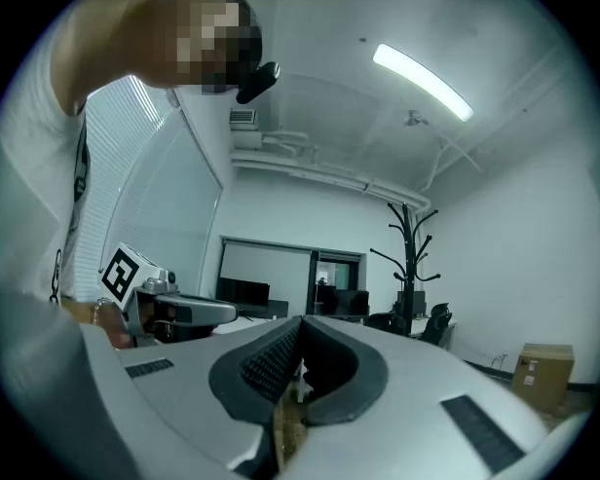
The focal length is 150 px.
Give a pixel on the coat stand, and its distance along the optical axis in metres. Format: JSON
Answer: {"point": [412, 249], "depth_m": 0.63}
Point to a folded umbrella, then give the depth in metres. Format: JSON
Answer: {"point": null, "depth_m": null}
